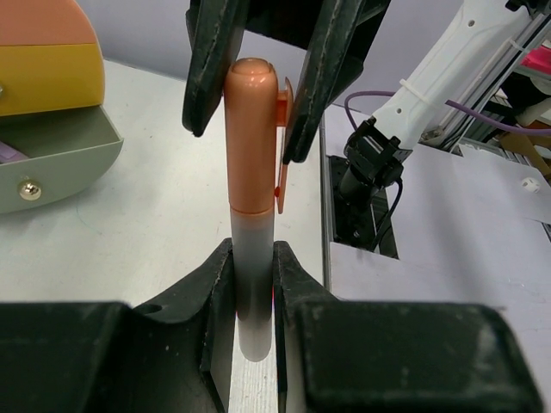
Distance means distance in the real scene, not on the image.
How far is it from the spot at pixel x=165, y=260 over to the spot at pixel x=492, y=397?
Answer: About 16.8 in.
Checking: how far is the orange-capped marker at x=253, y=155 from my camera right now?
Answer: About 3.7 in.
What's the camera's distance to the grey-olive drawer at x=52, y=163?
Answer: About 14.5 in.
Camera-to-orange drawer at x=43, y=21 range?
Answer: About 13.3 in.
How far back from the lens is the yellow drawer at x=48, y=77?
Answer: About 14.7 in.
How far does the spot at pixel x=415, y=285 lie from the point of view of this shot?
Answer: About 20.2 in.
